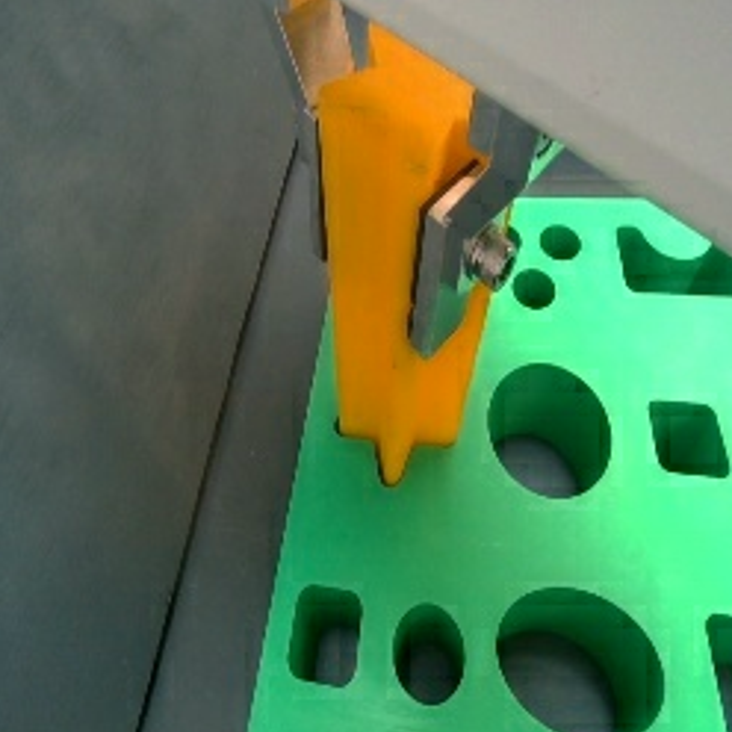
**How far does the spot at (683, 364) lie from the point of view of this shot? Roughly is fine.**
~0.22 m.

**Which lies at a shorter distance from the camera: the spot at (33, 211) or the spot at (128, 84)?**
The spot at (33, 211).

**What is the direct line distance between the spot at (33, 211) and the spot at (211, 671)? Roughly is fine.**
~0.20 m.

